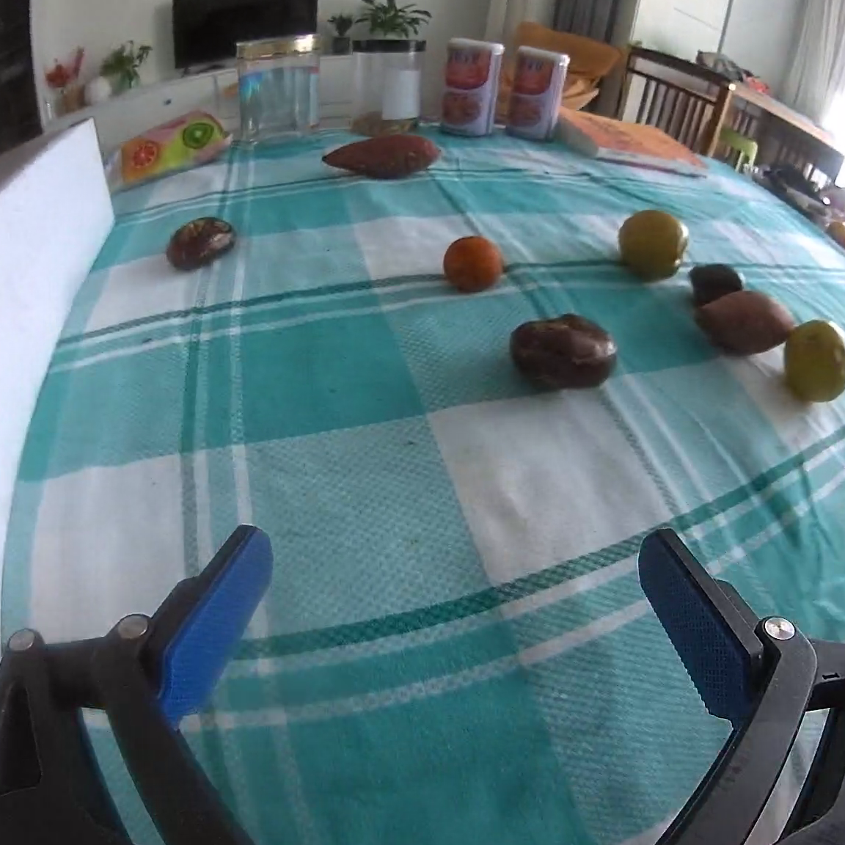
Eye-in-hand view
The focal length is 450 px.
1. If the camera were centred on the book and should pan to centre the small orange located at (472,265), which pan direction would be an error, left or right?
right
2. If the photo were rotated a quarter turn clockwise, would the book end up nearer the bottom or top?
bottom
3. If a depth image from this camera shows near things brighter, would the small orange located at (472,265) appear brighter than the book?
yes
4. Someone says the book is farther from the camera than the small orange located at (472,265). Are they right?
yes
